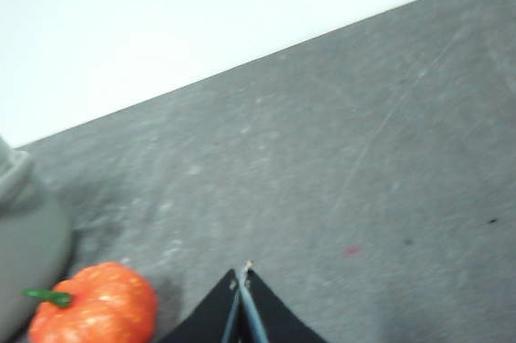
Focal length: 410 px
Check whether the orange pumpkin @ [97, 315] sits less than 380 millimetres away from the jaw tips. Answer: Yes
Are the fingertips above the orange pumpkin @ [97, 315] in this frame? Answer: Yes
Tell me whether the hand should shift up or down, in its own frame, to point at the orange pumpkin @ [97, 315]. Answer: down
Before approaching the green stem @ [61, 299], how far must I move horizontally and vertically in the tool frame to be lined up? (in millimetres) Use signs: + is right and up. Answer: -118, -88
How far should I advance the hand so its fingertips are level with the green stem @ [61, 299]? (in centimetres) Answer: 11.7
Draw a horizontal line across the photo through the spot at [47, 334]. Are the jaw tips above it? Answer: Yes
